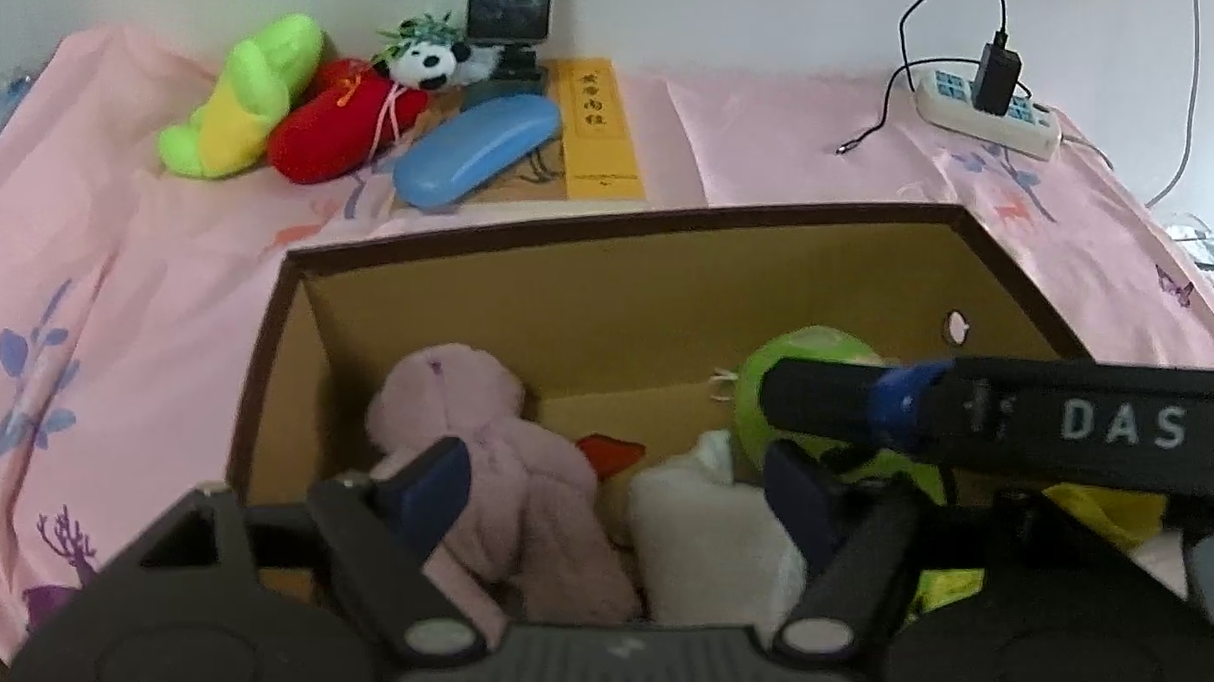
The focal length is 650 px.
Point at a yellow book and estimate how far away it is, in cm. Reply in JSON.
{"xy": [599, 130], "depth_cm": 50.0}
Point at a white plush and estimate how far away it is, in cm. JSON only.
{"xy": [707, 540], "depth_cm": 20.0}
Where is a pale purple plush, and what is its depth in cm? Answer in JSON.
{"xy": [491, 462], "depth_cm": 22.8}
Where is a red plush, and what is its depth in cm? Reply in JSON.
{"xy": [340, 121], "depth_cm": 44.3}
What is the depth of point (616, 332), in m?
0.29
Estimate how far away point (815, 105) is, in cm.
58.8
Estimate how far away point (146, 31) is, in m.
0.48
